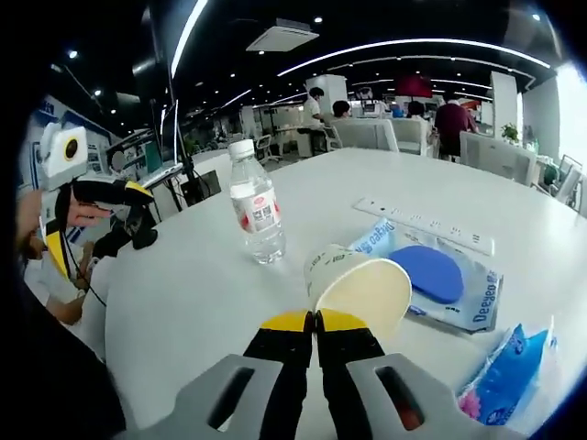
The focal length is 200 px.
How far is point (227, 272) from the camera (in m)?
0.28
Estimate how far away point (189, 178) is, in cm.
75.0
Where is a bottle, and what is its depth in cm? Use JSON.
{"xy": [255, 205], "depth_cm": 22.8}
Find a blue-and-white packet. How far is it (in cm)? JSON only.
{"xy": [465, 318], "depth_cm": 14.2}
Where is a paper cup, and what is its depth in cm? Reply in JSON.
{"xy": [359, 284], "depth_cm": 11.6}
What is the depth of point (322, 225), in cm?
36.6
